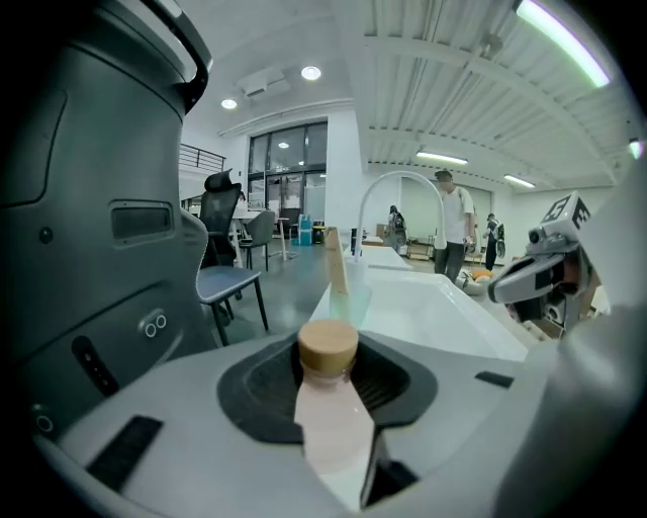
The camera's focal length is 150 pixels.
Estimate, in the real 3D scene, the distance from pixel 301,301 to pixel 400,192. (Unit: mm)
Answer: 4246 millimeters
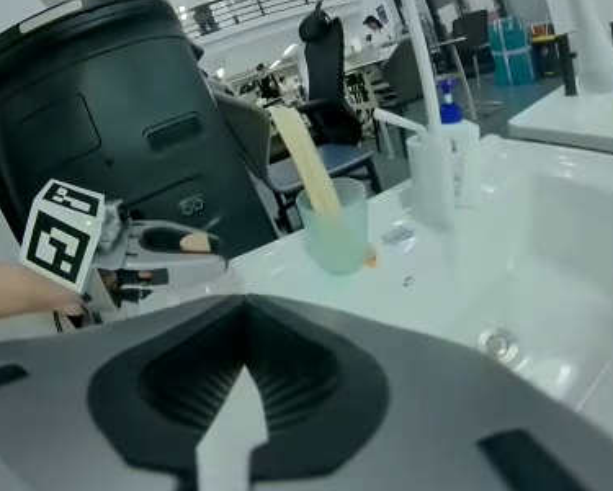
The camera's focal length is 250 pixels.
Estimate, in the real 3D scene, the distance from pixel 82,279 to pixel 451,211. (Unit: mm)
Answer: 405 millimeters
